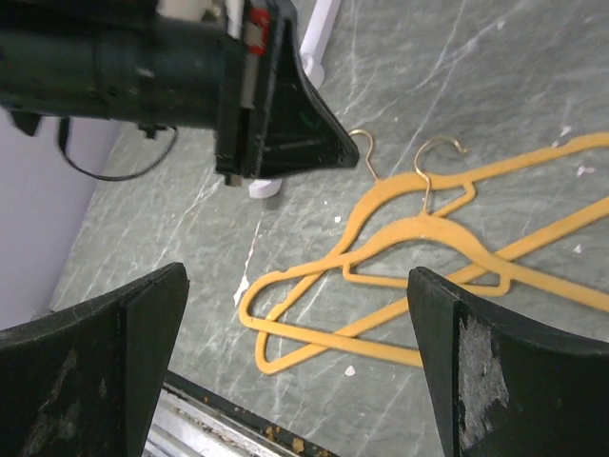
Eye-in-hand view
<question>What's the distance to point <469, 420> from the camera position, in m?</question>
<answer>~0.092m.</answer>
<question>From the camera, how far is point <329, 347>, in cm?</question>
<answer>~37.2cm.</answer>
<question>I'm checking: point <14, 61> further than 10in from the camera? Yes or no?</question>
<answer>No.</answer>
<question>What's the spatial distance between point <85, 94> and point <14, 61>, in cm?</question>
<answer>~2.8cm.</answer>
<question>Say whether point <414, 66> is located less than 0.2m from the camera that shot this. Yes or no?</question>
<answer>No.</answer>
